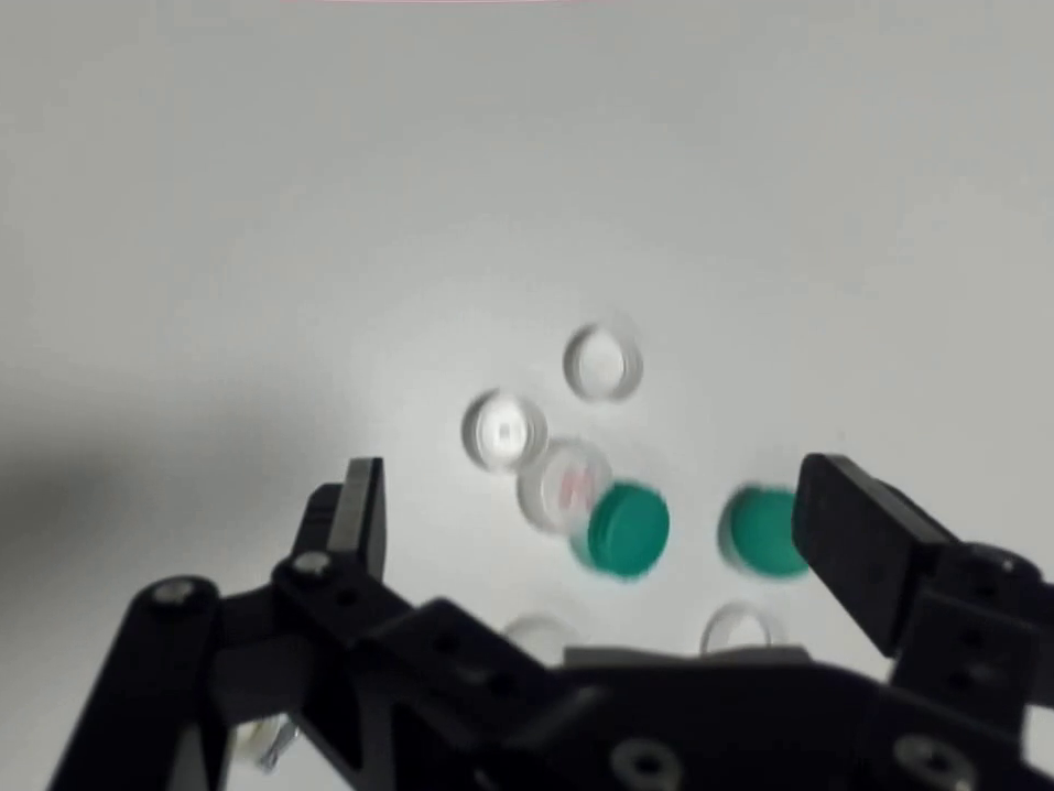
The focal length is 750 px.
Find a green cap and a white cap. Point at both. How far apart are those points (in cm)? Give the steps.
Green cap: pixel (629, 524), depth ≈ 31.3 cm
White cap: pixel (566, 480), depth ≈ 31.2 cm
Gap in the image plane ≈ 3.2 cm
Depth gap = 31.3 − 31.2 = 0.1 cm
Straight-line distance = √(gap in the image plane² + depth gap²) = √(3.2² + 0.1²) = 3.2 cm
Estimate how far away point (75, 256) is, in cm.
25.6
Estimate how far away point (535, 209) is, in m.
0.320
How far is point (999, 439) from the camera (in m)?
0.425
